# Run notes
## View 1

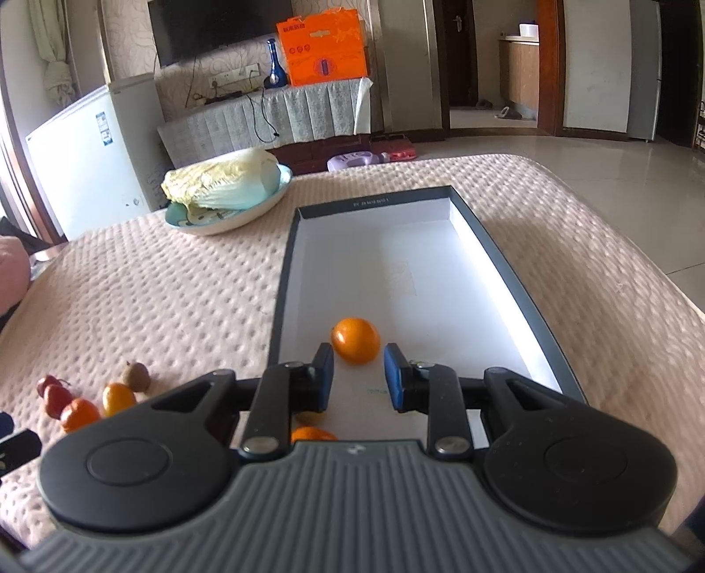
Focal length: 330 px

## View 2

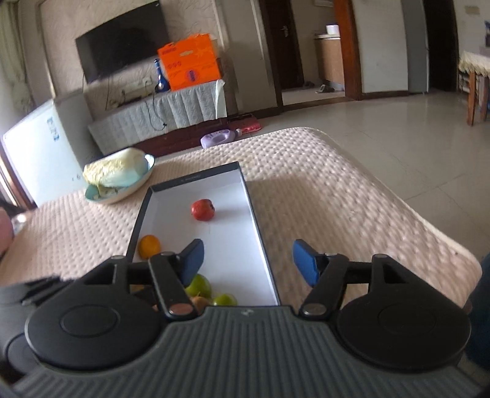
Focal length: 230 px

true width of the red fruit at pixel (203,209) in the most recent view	0.036 m
